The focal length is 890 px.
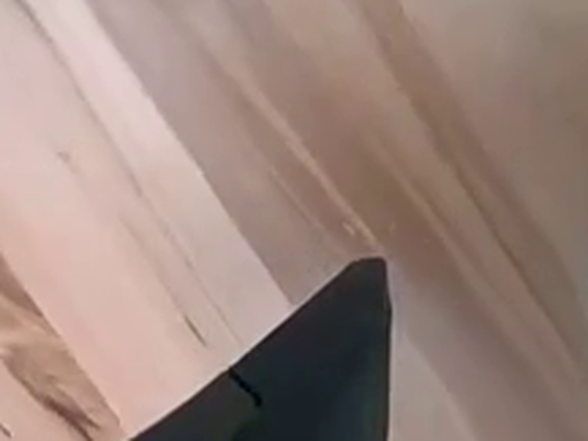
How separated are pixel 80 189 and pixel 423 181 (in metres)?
0.072

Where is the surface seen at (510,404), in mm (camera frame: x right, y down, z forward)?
(48, 41, 195)

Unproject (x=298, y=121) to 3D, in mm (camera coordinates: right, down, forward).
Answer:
(1, -21, 186)

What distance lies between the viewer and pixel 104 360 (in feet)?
0.649

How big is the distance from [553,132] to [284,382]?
12.8 centimetres

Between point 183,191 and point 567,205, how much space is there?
0.082 m

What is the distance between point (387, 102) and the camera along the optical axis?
0.605 ft

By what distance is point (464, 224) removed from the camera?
0.618 ft

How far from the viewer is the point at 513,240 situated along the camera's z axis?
18.8 cm

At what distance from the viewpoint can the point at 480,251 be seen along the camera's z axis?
189mm

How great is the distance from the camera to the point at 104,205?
0.192 metres

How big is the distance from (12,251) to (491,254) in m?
0.101

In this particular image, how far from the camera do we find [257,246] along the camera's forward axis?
0.628 feet

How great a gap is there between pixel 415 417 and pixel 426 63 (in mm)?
77

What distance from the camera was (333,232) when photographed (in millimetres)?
190

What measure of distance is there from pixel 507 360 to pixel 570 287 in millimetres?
21

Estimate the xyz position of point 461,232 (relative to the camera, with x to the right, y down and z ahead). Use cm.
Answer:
(3.7, 0.3, 18.9)

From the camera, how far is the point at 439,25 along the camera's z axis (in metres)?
0.181
